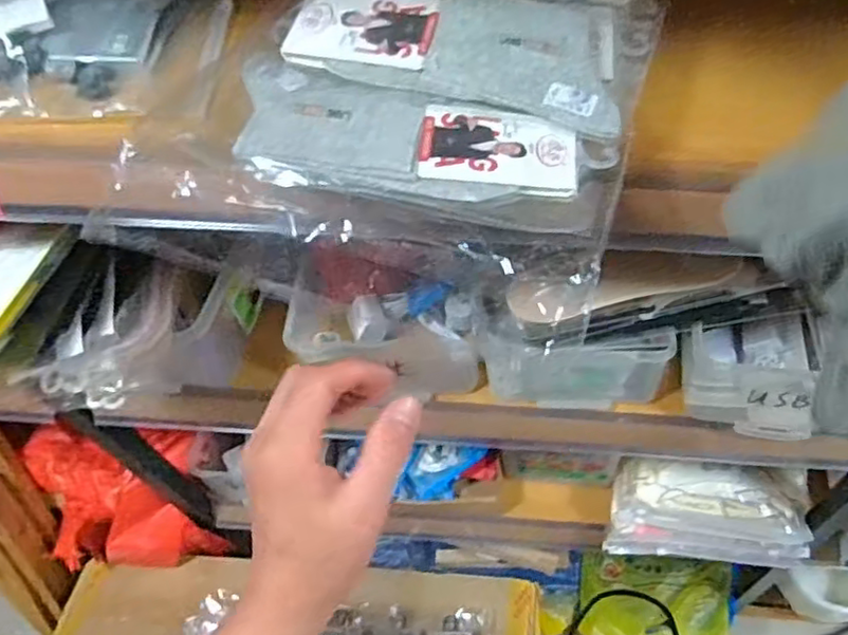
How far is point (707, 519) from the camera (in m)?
0.886
